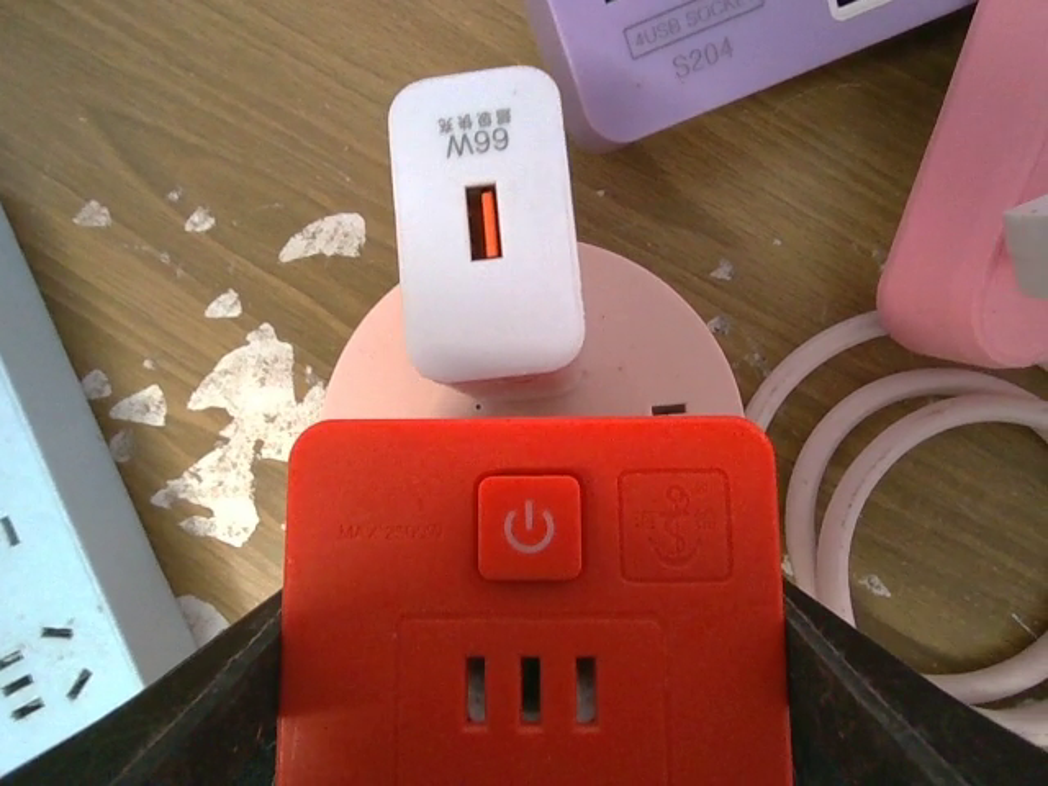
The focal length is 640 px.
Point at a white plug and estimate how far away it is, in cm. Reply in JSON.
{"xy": [478, 146], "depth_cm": 10.2}
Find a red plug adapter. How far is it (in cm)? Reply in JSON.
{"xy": [529, 601], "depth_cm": 7.3}
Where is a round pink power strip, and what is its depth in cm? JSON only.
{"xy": [652, 359], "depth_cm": 14.7}
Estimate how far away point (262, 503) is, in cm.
18.1
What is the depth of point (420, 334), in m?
0.101
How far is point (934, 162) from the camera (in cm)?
14.2
